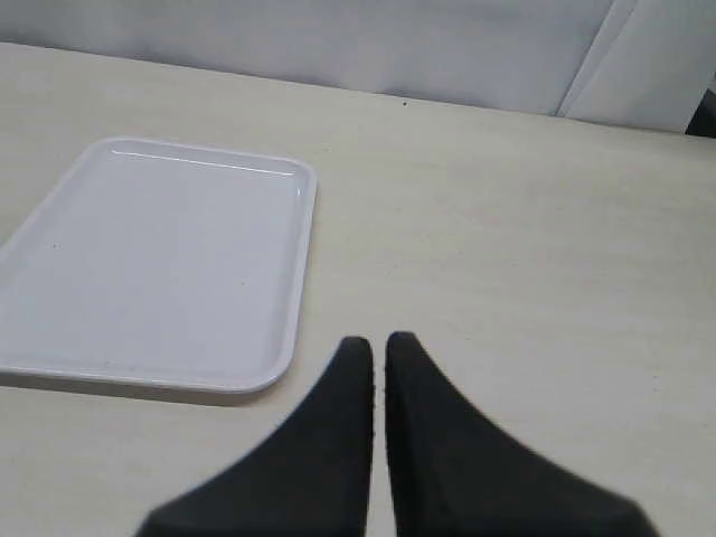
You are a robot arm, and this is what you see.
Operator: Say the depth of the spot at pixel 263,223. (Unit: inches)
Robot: 17.6
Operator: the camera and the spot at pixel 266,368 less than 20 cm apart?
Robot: No.
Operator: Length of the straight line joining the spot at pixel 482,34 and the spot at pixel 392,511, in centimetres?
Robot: 53.3
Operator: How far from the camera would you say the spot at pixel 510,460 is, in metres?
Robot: 0.067
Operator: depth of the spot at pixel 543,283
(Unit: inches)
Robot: 17.2
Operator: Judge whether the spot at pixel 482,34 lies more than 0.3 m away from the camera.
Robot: Yes.
